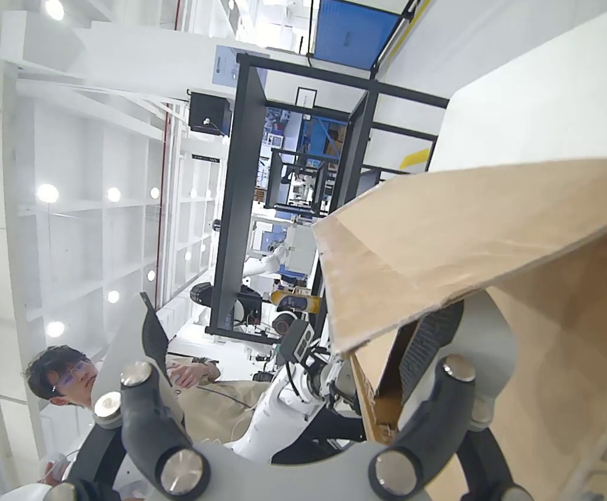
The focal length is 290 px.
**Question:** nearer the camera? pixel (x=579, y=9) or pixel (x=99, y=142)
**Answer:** pixel (x=579, y=9)

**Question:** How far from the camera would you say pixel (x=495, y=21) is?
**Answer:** 150.8 centimeters

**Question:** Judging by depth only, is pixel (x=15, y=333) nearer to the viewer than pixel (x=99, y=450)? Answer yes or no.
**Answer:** no

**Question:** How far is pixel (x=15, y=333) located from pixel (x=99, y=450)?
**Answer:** 499.8 centimeters

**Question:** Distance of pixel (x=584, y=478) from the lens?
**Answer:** 9.5 centimeters

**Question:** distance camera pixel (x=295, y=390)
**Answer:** 52.8 centimeters

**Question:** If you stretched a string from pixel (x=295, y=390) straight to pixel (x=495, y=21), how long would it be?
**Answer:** 210.6 centimeters

